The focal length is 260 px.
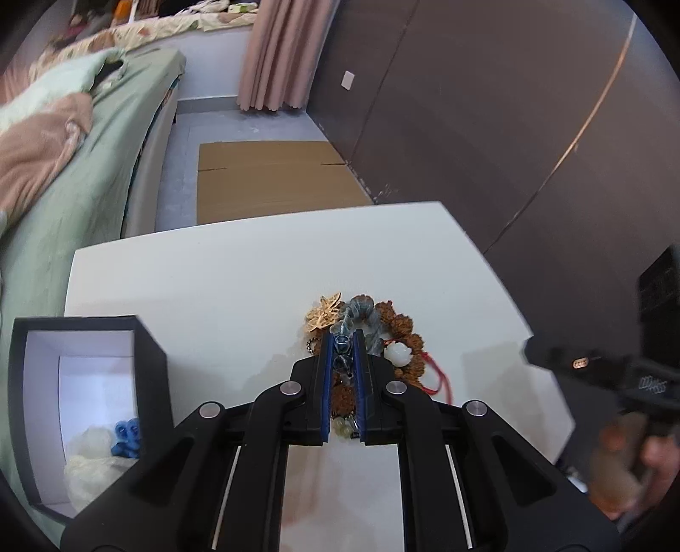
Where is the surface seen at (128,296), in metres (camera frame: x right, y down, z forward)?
(-0.161, 0.019, 0.151)

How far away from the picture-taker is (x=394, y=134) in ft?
2.851

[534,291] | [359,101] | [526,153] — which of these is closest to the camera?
[526,153]

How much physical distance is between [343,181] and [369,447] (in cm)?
108.3

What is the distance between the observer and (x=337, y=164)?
45.98 inches

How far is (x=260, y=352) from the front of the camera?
16.5 centimetres

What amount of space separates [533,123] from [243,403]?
74.2 cm

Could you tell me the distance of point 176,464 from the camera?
0.148 feet

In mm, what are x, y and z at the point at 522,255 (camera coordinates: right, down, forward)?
(459, -42, 544)

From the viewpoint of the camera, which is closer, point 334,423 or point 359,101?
point 334,423

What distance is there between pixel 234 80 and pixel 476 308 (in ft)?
5.487

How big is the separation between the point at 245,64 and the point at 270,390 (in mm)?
1537

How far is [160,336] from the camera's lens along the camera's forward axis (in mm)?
146

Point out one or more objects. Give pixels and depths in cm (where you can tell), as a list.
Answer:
- white carved pendant (397, 353): 16.4 cm
- gold filigree butterfly ornament (325, 314): 17.7 cm
- grey-blue glass bead bracelet (359, 316)

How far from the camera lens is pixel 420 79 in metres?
0.683

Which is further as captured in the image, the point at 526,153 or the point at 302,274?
the point at 526,153

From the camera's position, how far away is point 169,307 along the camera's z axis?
160 millimetres

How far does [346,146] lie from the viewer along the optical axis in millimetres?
1158
